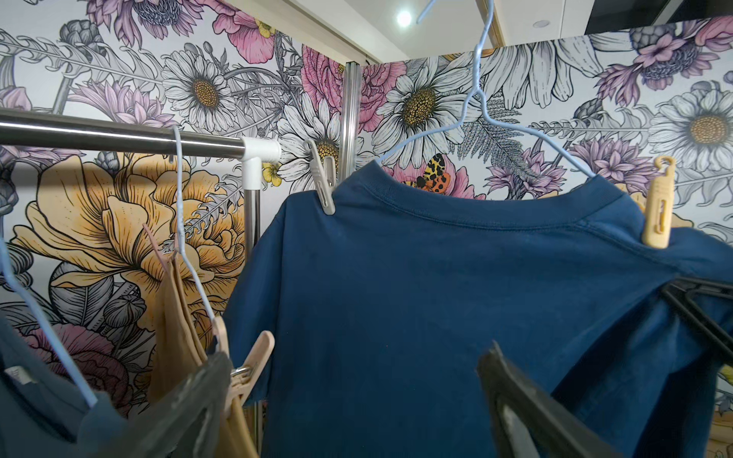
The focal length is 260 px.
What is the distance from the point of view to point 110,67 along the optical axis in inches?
14.06

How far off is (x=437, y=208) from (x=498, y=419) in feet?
0.534

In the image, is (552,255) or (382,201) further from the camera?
(382,201)

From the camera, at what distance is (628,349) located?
0.183 m

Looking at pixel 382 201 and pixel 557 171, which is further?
pixel 557 171

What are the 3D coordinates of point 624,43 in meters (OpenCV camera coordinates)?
(0.462, -0.289, 0.445)

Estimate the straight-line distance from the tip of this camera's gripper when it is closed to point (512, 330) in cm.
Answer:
16.6

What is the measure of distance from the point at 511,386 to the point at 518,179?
1.898ft

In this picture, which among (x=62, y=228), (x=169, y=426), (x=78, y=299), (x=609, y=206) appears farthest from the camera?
(x=78, y=299)

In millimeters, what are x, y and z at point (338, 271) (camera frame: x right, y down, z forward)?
(-20, 47, 259)

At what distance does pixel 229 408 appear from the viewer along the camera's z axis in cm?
18.3

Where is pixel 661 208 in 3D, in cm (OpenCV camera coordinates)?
(22.1, -0.9, 18.7)

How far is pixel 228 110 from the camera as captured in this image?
49.7cm

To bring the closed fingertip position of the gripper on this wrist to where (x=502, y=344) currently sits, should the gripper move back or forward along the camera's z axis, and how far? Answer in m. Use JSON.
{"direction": "forward", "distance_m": 0.108}

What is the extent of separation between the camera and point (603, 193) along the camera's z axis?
0.648 ft

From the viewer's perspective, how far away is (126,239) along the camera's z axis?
0.400 m

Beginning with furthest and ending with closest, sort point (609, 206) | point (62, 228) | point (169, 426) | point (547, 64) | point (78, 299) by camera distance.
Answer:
1. point (547, 64)
2. point (78, 299)
3. point (62, 228)
4. point (609, 206)
5. point (169, 426)

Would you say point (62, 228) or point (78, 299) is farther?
point (78, 299)

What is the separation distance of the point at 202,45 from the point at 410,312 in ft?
1.718

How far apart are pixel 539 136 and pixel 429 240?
45.9 cm

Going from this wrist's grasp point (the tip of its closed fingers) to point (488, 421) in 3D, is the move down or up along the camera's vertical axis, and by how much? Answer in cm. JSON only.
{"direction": "down", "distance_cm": 8.5}

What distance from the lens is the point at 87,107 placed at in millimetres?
346

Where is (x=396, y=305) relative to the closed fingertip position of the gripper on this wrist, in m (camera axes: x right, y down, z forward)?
(0.034, 0.019, 0.135)

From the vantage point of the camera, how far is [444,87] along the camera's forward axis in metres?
0.618

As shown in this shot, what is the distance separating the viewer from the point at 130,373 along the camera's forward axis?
1.415 feet

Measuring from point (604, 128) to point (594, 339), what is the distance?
46.2cm

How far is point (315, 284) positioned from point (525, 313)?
0.621 feet
